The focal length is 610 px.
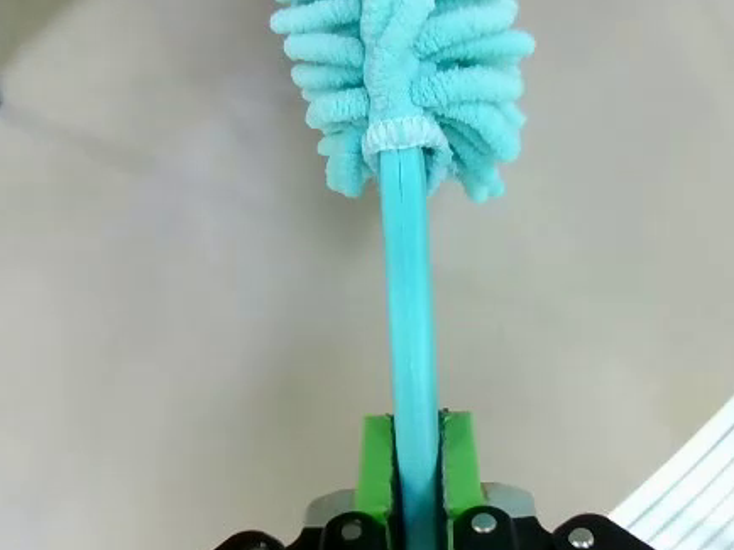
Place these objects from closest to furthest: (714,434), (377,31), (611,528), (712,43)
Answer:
(611,528) → (377,31) → (712,43) → (714,434)

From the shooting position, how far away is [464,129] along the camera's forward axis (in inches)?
5.22

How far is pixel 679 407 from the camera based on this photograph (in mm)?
324

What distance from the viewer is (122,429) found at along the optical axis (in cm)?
29.8

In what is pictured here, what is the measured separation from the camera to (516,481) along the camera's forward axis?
0.319 meters

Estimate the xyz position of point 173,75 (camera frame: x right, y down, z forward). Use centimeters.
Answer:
(-9.7, -9.9, 28.5)

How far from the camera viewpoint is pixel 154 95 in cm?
28.5

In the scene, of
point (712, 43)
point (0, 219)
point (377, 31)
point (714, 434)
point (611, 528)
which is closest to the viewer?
point (611, 528)

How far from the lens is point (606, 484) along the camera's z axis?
324mm

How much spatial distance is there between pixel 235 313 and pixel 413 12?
20.7 cm

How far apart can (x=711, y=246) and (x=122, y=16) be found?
34.6 cm

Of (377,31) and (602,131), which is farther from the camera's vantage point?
(602,131)

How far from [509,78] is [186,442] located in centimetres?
24.9

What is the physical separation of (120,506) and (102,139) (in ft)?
0.638

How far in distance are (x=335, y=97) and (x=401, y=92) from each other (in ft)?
0.052

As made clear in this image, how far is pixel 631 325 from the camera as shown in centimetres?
31.7

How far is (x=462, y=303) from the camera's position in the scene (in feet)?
1.009

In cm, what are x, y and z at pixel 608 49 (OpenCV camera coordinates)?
(13.1, -12.3, 30.3)

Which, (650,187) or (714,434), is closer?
(650,187)

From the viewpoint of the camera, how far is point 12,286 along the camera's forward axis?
0.939 ft

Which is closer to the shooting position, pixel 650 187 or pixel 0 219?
pixel 0 219

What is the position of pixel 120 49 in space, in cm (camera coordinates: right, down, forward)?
(-12.5, -11.4, 28.1)

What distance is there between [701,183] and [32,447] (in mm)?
402
